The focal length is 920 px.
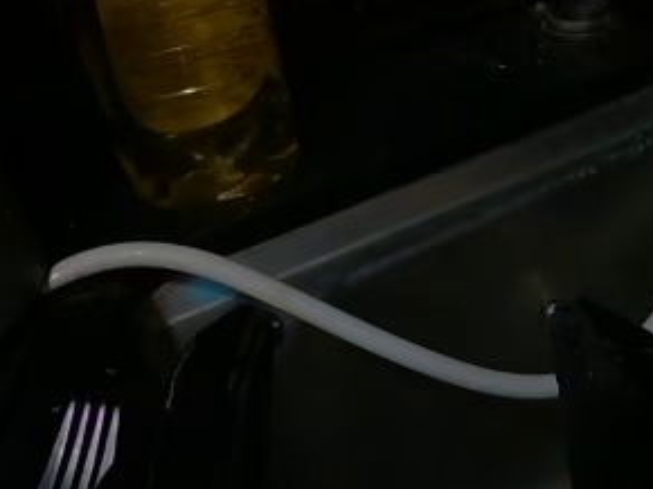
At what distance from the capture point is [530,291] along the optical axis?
0.441 m

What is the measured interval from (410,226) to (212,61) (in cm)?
11.4

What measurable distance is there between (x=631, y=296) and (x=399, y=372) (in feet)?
0.451

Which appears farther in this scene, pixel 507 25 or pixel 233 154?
pixel 507 25

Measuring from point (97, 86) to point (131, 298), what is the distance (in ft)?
0.301

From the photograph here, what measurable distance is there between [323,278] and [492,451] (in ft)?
0.422

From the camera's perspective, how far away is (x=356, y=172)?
0.425 metres

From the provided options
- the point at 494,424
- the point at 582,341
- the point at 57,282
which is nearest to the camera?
the point at 582,341

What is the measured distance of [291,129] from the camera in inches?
16.90

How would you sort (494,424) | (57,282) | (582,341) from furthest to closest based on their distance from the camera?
1. (494,424)
2. (57,282)
3. (582,341)

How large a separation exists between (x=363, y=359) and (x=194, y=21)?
16.2 centimetres

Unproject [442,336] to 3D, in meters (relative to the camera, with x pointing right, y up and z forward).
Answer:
(0.054, -0.043, 0.427)

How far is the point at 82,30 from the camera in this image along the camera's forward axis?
38.0 cm

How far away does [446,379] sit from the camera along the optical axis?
0.400 meters

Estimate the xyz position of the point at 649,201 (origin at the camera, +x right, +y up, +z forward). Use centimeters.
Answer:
(15.8, 2.1, 44.8)

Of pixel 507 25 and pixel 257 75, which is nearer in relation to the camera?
pixel 257 75

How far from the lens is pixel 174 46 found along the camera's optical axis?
1.288 feet

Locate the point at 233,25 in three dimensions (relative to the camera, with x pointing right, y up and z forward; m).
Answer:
(-0.040, 0.095, 0.394)

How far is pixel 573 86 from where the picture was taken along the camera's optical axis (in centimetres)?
44.5

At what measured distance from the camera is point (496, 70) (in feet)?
1.513

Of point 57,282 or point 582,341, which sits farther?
point 57,282

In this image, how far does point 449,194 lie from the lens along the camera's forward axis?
1.372 ft

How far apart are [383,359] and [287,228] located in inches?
2.83
